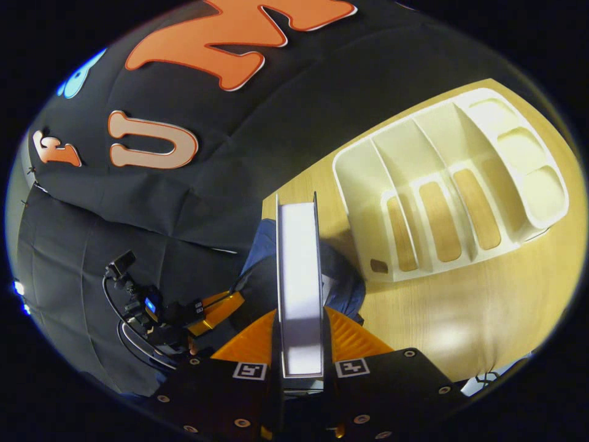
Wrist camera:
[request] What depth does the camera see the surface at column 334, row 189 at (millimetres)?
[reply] 565 millimetres
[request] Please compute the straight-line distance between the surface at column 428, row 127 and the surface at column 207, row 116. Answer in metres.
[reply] 0.463 metres
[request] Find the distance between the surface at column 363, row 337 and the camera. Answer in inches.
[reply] 3.5 inches
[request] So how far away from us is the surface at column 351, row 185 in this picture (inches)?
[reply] 13.4 inches
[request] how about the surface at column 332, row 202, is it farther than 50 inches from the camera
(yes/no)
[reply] No
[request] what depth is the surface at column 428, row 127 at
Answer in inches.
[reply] 8.9 inches
